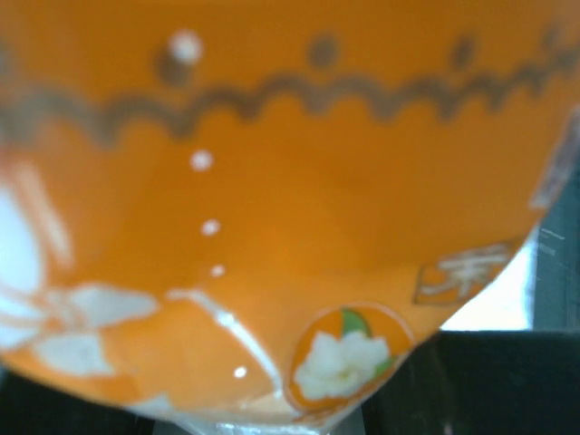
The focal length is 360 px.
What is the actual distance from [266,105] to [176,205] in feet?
0.06

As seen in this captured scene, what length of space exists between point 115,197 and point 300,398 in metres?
0.04

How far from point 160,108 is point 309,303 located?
3.6 centimetres

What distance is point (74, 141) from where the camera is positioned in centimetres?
4.7

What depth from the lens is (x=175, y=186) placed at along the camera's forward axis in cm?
5.0

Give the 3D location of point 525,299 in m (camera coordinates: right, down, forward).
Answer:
(0.163, 0.054, 0.246)

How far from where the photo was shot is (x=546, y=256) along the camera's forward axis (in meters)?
0.25

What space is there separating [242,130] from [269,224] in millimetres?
14

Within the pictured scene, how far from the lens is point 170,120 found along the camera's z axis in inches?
1.86

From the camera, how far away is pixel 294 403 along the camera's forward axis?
6.0 centimetres

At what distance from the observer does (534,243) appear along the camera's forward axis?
25.0 centimetres

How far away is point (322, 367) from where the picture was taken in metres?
0.06

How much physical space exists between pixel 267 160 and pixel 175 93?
0.01 meters

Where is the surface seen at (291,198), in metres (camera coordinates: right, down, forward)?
(0.000, -0.003, 0.052)

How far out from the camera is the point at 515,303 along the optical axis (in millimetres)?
246

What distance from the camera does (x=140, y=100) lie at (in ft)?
0.15

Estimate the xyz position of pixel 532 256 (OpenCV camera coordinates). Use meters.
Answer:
(0.170, 0.025, 0.249)
